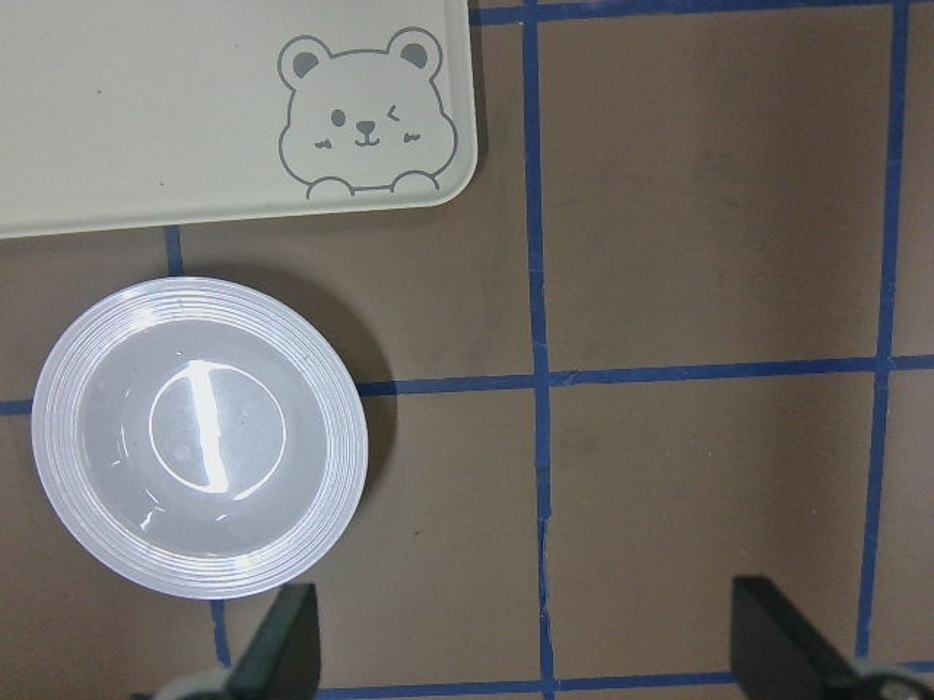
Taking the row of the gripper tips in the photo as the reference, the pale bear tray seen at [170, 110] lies above it.
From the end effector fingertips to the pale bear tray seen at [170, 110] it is 406 mm.
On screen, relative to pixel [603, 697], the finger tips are higher.
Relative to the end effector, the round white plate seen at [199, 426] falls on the left.
